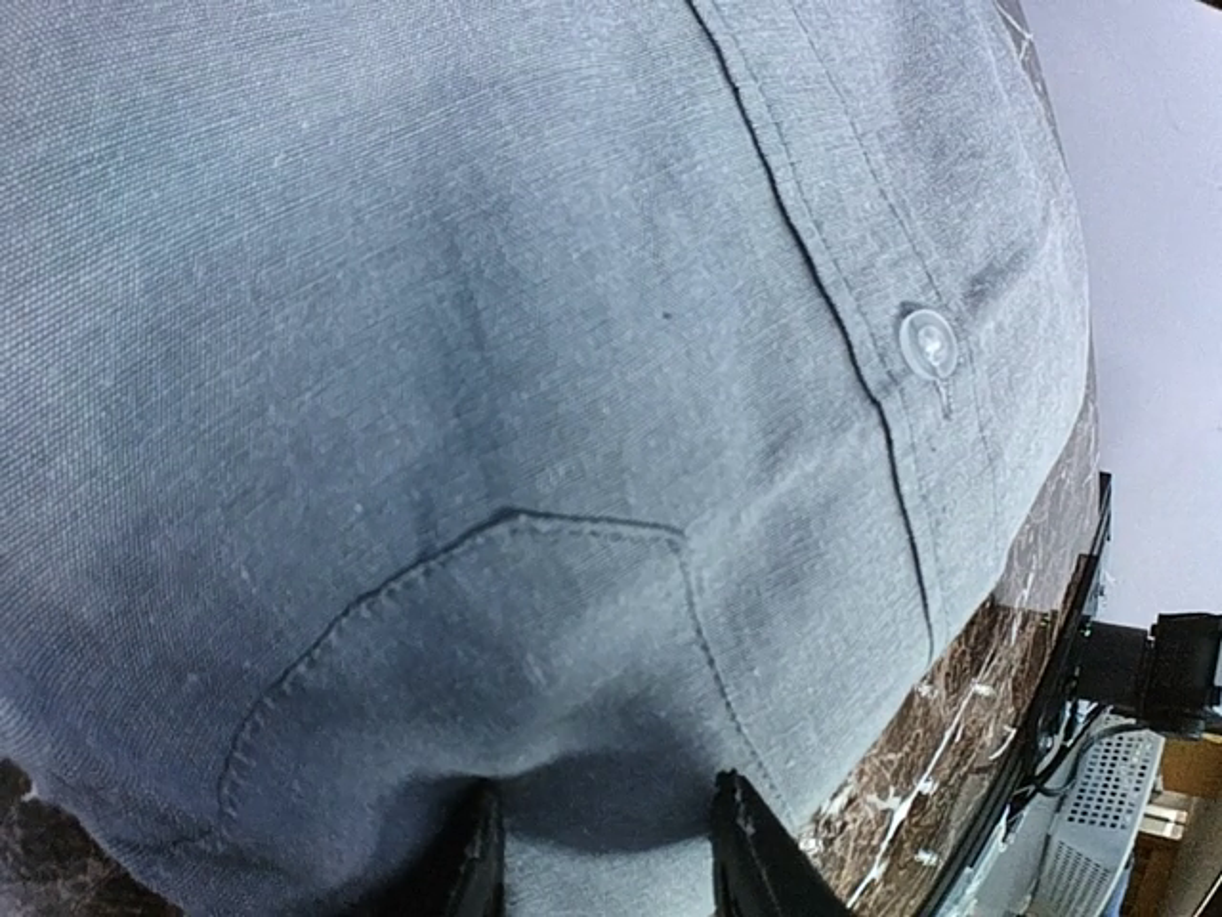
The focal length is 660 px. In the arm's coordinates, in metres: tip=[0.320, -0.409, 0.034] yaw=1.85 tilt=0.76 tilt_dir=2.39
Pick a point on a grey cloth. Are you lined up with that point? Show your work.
Grey cloth: at (472, 425)
Where the gripper would land if it went straight down: (590, 796)
Error right in the picture ≈ -0.018 m
Error up in the picture ≈ 0.059 m
Picture right, in the arm's axes = (cos(yaw), sin(yaw)) = (cos(1.85), sin(1.85)) = (-0.276, 0.961)
Picture up, in the arm's axes = (-sin(yaw), cos(yaw)) = (-0.961, -0.276)
Move = error right × picture right + error up × picture up = -0.018 × (-0.276, 0.961) + 0.059 × (-0.961, -0.276) = (-0.052, -0.034) m
Target = tip + move = (0.320, -0.409) + (-0.052, -0.034) = (0.268, -0.443) m
Distance to move = √((-0.052)² + (-0.034)²) = 0.062 m
Lined up (within 0.02 m)? 0.062 ≥ 0.02, so no
